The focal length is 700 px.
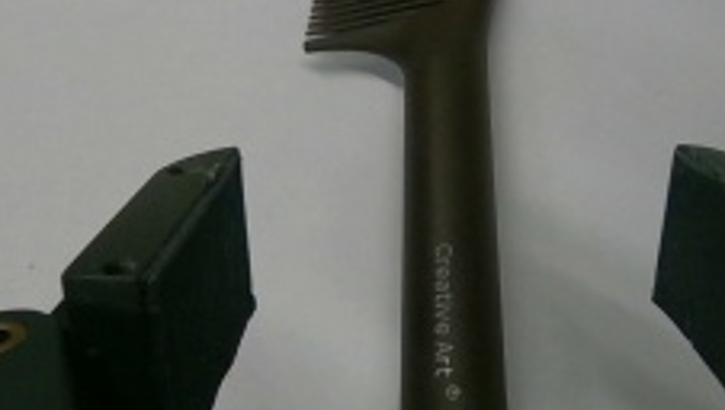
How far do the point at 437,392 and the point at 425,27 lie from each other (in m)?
0.09

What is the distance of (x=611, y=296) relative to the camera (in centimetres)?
13.5

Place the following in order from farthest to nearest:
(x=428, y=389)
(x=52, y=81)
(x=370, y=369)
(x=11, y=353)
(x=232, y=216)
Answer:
(x=52, y=81)
(x=370, y=369)
(x=428, y=389)
(x=232, y=216)
(x=11, y=353)

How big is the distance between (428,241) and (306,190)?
4.0 cm

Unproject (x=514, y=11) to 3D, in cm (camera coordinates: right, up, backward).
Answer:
(3.8, 4.8, -17.1)

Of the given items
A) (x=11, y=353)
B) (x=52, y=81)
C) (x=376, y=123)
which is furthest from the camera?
(x=52, y=81)

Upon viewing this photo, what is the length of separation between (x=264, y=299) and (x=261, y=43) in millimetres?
72

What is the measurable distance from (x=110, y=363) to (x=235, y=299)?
25 millimetres

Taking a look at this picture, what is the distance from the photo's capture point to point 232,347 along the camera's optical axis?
0.312ft

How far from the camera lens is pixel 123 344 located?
0.07 meters

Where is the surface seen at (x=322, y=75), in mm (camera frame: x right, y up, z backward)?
(-10, 33, -177)

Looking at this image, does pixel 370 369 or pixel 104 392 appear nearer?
pixel 104 392

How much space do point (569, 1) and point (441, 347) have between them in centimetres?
9.5

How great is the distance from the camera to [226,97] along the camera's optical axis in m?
0.18

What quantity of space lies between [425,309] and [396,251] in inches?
0.99

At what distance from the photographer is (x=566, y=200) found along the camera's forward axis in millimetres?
146

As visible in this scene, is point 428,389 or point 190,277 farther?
point 428,389

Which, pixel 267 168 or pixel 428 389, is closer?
pixel 428 389

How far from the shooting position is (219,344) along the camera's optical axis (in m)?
0.09

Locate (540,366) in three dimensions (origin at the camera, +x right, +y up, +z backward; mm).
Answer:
(35, -31, -133)

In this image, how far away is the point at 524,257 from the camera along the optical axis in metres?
0.14

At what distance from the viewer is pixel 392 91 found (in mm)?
169

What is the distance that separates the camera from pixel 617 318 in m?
0.13
